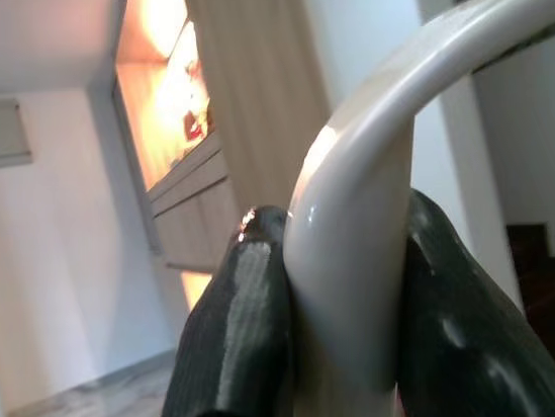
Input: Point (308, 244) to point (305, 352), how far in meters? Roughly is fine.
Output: 0.02
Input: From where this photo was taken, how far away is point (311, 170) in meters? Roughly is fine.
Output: 0.06
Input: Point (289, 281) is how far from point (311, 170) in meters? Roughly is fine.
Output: 0.02
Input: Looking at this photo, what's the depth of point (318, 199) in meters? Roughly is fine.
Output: 0.06
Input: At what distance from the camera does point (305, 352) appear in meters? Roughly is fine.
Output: 0.07
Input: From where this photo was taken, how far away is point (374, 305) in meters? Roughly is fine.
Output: 0.07
